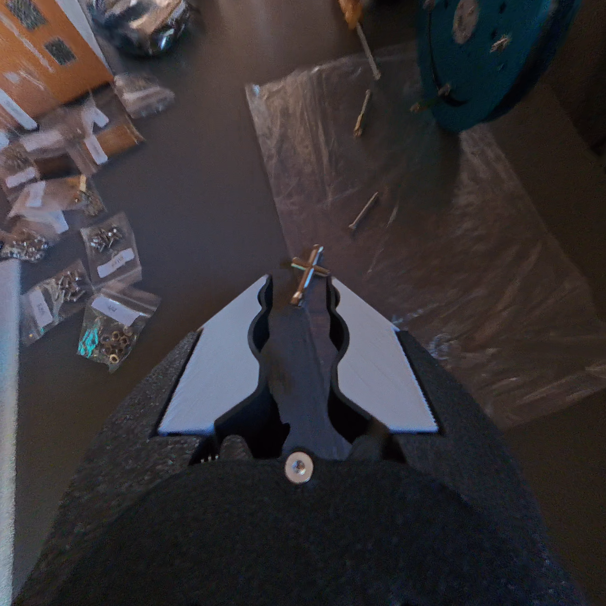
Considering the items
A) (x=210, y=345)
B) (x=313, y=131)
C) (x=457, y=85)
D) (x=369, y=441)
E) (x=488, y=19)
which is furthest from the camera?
(x=313, y=131)

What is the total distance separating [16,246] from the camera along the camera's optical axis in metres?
0.200

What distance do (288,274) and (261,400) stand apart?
0.121 m

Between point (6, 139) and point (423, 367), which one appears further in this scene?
point (6, 139)

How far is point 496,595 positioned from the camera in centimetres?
3.7

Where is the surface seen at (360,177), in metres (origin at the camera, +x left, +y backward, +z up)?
(-0.045, -0.197, 0.098)

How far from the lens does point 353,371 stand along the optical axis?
0.078m

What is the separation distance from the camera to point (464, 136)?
19.9 centimetres

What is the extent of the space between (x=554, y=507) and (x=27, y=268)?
1.244 feet

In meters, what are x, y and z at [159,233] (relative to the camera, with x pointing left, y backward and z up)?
(0.112, -0.198, 0.054)

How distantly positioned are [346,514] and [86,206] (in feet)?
0.897

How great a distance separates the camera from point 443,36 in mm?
169

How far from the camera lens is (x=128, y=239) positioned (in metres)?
0.198

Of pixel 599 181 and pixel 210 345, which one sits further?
pixel 599 181

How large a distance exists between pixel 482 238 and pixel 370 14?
0.814 feet

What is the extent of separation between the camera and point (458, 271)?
0.172 metres

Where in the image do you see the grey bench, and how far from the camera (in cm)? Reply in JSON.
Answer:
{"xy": [196, 196], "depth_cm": 20.5}

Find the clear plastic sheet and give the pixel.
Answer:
(459, 262)

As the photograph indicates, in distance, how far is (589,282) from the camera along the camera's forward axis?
164 millimetres
